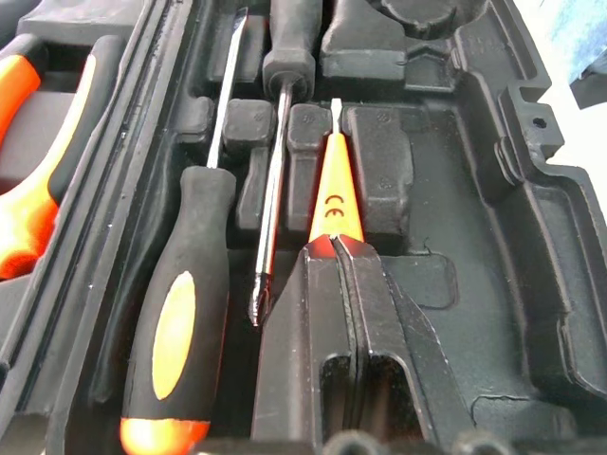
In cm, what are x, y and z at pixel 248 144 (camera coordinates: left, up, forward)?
(1.9, 2.9, 13.0)

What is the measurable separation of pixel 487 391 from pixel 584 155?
0.113 metres

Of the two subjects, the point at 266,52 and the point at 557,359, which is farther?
the point at 266,52

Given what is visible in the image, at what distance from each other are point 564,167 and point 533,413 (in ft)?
0.247

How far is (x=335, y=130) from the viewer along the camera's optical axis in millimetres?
133

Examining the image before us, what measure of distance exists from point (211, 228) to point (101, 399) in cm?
5.1

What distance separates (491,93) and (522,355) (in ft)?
0.312

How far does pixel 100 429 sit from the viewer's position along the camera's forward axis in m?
0.088

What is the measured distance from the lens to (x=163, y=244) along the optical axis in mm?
113

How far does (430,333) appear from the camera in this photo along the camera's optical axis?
74 mm

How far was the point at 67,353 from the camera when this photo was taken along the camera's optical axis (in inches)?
3.57

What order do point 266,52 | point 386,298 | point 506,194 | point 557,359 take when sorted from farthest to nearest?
point 266,52, point 506,194, point 557,359, point 386,298

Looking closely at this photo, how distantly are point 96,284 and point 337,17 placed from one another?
142 mm

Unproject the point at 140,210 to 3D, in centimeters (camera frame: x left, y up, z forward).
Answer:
(4.9, 0.6, 11.3)

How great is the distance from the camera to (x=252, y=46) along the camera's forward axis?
0.540 ft

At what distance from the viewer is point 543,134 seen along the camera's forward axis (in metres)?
0.125

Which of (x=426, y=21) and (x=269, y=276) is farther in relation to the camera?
(x=426, y=21)

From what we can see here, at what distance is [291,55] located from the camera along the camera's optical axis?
146 mm

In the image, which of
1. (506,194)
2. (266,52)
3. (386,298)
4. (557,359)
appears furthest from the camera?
(266,52)

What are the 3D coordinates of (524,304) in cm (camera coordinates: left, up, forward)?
(-6.9, -2.4, 11.7)

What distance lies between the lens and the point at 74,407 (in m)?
0.086

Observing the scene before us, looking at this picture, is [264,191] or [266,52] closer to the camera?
[264,191]

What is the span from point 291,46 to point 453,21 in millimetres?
84
